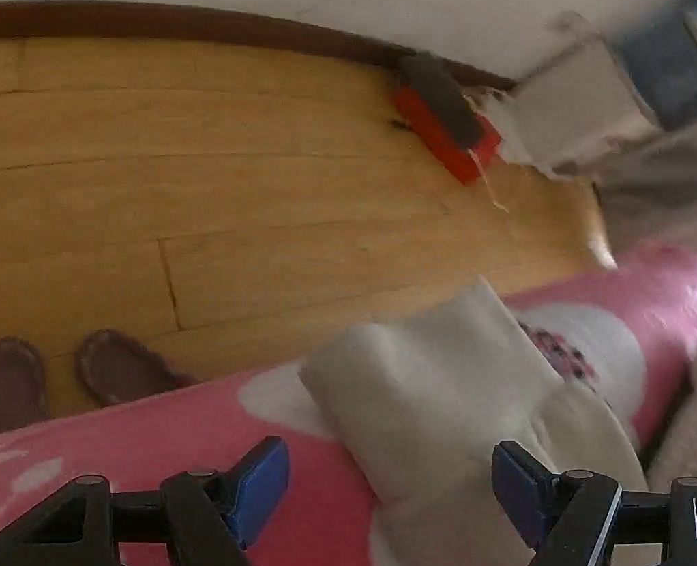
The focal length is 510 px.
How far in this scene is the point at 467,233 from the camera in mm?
1041

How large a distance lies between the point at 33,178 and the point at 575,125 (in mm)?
1211

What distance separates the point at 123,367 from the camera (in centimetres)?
54.3

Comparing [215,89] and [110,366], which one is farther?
[215,89]

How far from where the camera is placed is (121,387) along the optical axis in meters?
0.534

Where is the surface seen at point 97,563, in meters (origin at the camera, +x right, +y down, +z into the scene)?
(-0.039, 0.041, 0.062)

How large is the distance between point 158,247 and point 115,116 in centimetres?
22.3

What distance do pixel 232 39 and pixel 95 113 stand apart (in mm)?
313

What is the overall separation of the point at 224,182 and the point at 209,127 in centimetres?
10.2

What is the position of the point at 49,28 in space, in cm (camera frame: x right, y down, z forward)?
(-48.5, -41.7, 64.5)

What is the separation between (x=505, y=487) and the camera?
0.119 meters

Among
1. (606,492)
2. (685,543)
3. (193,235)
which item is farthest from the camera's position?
(193,235)

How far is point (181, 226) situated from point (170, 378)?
0.225 m

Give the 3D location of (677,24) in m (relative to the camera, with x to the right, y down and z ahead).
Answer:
(0.787, -0.668, 0.954)

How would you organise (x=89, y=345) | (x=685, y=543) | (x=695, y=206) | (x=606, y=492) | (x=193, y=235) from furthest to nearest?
(x=695, y=206) → (x=193, y=235) → (x=89, y=345) → (x=606, y=492) → (x=685, y=543)

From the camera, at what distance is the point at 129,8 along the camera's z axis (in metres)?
0.689

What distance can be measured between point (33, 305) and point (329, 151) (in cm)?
56.2

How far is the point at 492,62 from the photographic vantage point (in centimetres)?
116.2

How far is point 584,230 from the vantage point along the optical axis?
1.378 m

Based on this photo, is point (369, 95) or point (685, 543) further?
point (369, 95)

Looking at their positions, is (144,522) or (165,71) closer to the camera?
(144,522)

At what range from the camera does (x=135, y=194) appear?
662 millimetres

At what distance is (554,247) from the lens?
4.081 feet
